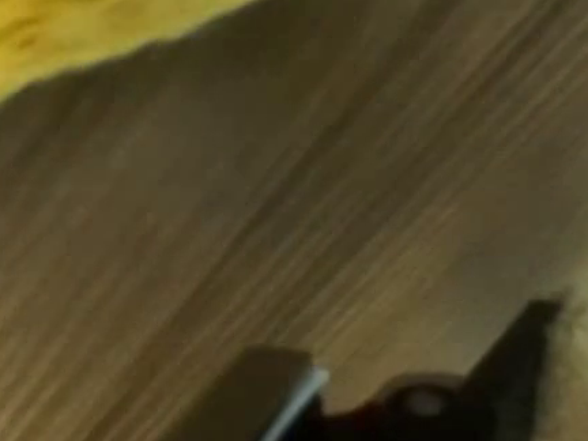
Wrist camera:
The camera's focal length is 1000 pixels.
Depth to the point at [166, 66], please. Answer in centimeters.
about 14.3 centimeters
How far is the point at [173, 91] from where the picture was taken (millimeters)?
about 147 millimeters
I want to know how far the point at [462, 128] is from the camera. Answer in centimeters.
about 17.3 centimeters
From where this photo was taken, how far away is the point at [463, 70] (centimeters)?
about 16.4 centimeters
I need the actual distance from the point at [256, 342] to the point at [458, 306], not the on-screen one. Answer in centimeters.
about 4.6 centimeters
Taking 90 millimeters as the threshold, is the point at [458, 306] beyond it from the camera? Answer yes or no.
yes
